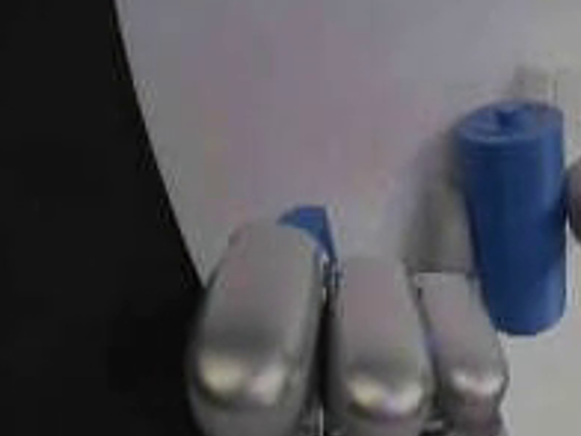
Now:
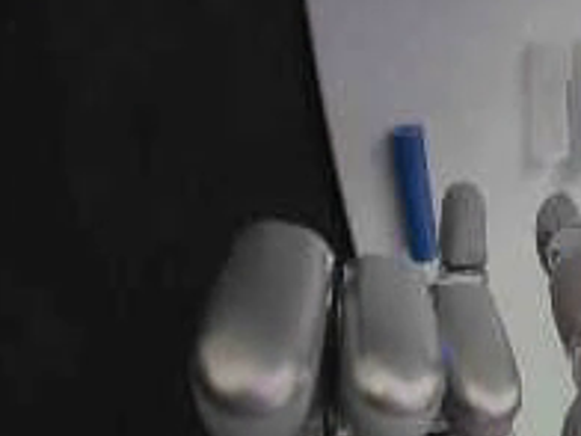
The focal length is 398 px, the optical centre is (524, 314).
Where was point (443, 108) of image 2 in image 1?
[366, 180]
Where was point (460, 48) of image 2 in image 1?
[395, 84]
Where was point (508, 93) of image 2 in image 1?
hidden
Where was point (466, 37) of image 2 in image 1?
[406, 64]
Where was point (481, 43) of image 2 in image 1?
[433, 72]
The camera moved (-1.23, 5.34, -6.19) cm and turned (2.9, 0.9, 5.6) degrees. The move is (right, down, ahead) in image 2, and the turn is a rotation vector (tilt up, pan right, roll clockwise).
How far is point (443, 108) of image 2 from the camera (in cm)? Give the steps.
Match in image 1: (366, 180)
Lens distortion: too large to triangulate
Depth ≈ 16.7 cm
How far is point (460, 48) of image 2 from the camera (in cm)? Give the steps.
Match in image 1: (395, 84)
Lens distortion: too large to triangulate
Depth ≈ 16.0 cm
